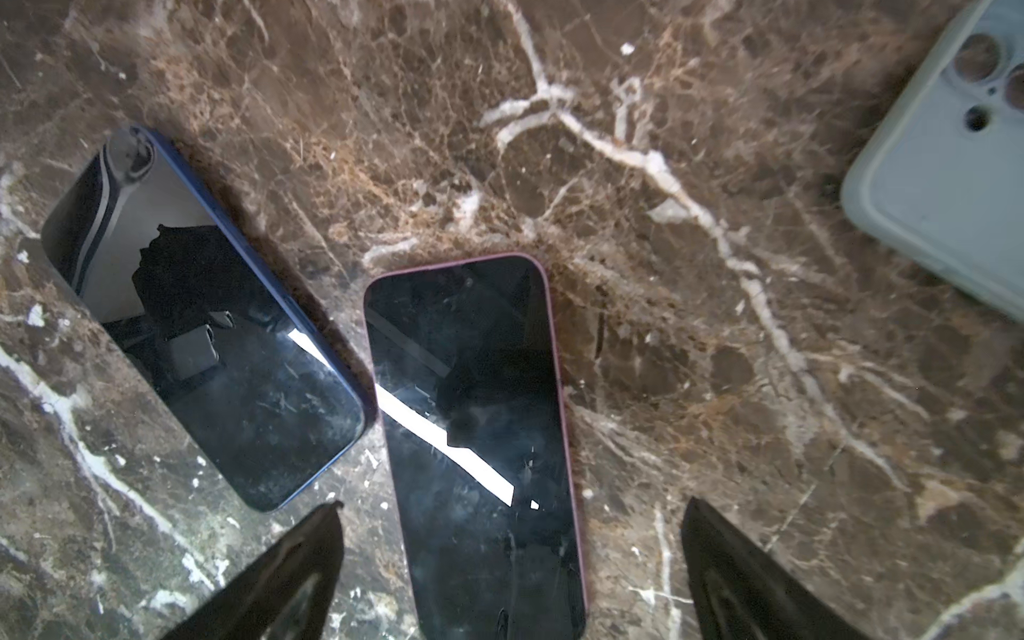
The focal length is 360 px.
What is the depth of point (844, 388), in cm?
12.9
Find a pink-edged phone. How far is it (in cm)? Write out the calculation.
Position in the image: (476, 432)
Edge pixels: (390, 468), (568, 442)
Span in pixels = √((568 − 390)² + (468 − 442)²) = 180 px
Physical span ≈ 7.2 cm
Depth = focal length × physical span ÷ span in pixels = 360 × 7.2 ÷ 180 = 14.4 cm
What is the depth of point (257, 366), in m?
0.14
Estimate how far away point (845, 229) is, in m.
0.12
